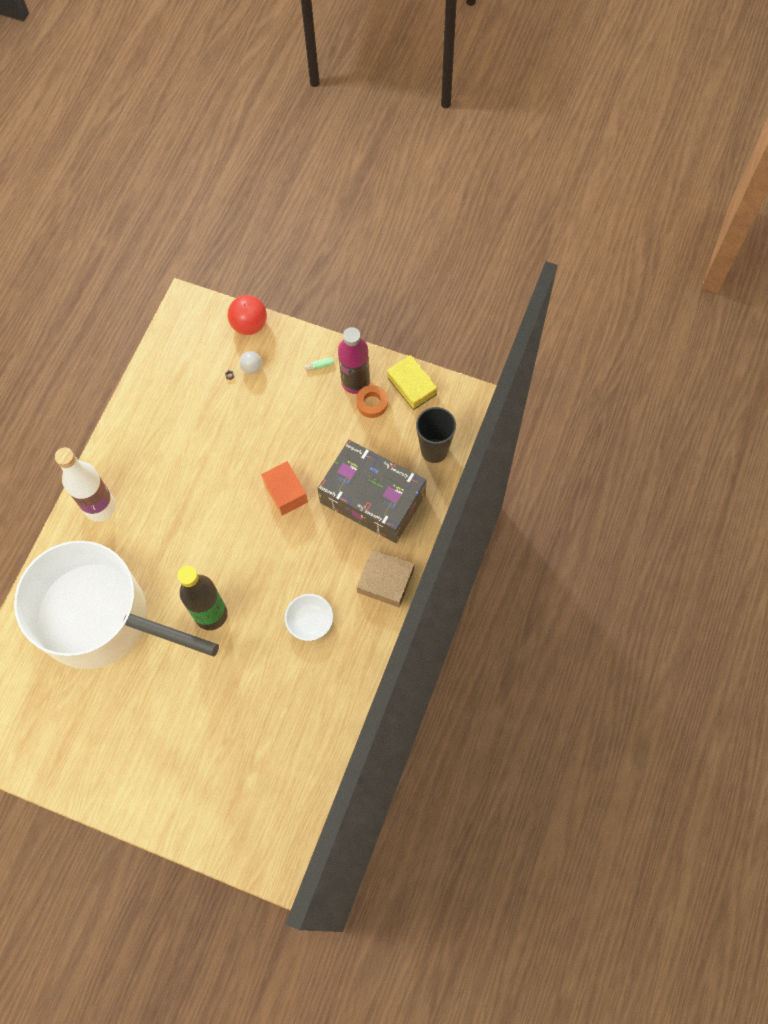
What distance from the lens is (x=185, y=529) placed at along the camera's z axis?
203.3 centimetres

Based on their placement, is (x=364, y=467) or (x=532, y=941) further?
(x=532, y=941)

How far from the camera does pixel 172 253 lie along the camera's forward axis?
2.978 metres

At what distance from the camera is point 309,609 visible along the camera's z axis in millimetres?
1971

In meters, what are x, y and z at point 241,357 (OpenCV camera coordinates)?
(-0.271, -0.294, 2.117)

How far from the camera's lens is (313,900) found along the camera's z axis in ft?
4.689

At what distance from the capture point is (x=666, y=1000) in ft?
7.583

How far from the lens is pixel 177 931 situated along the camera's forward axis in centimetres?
237.5

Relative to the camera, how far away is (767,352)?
2.843m

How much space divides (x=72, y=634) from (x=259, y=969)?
887 millimetres

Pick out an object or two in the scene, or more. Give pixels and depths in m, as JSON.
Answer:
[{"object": "sponge", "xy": [412, 382], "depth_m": 2.096}, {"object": "bottle", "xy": [353, 361], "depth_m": 2.007}]

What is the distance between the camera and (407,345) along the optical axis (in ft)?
9.408

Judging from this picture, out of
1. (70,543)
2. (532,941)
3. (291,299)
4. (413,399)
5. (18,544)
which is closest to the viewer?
(70,543)

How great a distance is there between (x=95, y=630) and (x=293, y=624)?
0.350 meters

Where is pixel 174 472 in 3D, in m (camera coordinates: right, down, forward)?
(-0.390, -0.073, 2.073)

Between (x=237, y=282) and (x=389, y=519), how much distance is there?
48.49 inches

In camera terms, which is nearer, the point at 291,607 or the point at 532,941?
the point at 291,607

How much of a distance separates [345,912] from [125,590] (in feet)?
2.592
